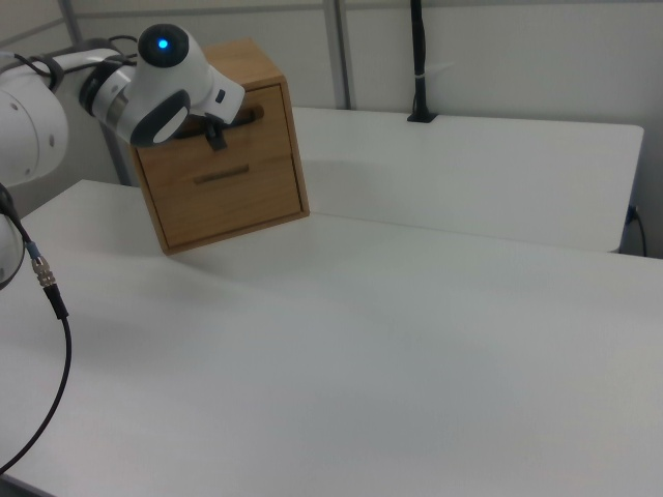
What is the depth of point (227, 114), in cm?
102.3
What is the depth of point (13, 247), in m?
0.612
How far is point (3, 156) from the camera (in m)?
0.663
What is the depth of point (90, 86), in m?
0.908
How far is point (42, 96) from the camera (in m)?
0.731
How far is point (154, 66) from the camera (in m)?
0.872
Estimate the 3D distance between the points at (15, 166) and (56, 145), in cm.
6.2
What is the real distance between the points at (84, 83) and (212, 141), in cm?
26.9
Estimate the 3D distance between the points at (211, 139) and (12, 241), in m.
0.554
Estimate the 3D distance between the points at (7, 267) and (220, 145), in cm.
60.2
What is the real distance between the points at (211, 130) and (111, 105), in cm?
23.5
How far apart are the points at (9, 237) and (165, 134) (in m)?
0.387
